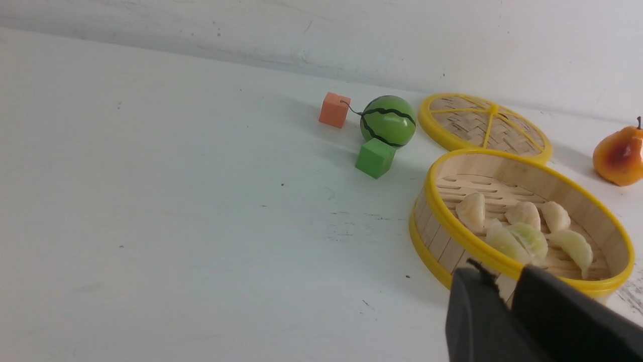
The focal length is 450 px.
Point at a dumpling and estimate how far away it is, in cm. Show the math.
Position in the image: (554, 214)
Edge pixels: (548, 201), (562, 229)
Apparent size = sqrt((562 - 548)^2 + (229 - 201)^2) = 31 px
True size: about 3.7 cm
Distance from the camera = focal length * true size / apparent size = 450 * 3.7 / 31 = 53.7 cm
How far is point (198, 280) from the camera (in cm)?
39.7
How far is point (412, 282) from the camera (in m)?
0.452
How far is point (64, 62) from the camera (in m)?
0.662
